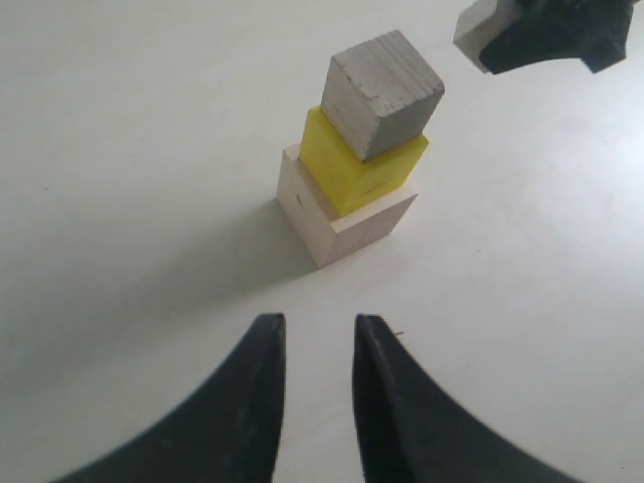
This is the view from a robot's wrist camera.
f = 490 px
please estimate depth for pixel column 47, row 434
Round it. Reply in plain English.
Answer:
Relative to the camera, pixel column 47, row 434 sits at a depth of 14 in.
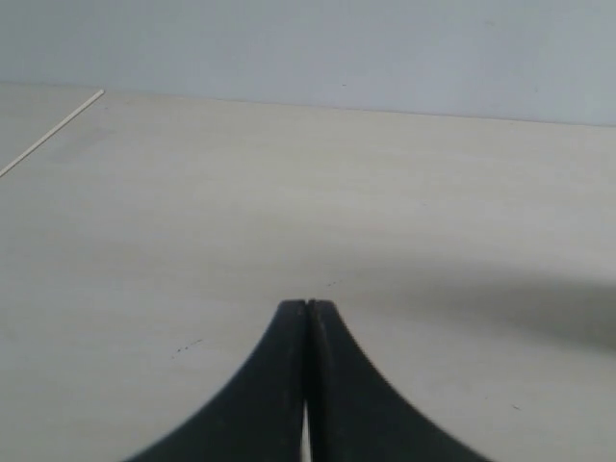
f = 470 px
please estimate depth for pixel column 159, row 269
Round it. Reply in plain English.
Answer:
Relative to the camera, pixel column 159, row 269 sits at a depth of 15 in.
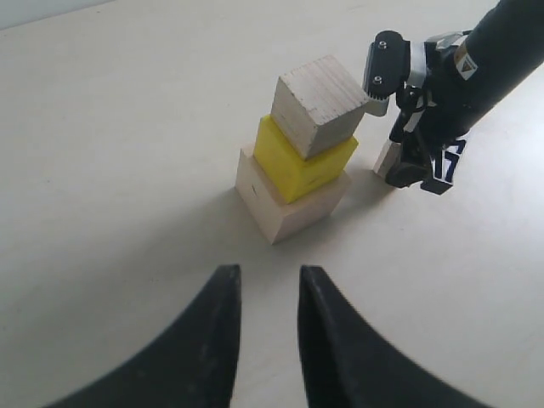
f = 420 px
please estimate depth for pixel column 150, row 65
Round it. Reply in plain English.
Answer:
Relative to the camera, pixel column 150, row 65 sits at a depth of 21 in.
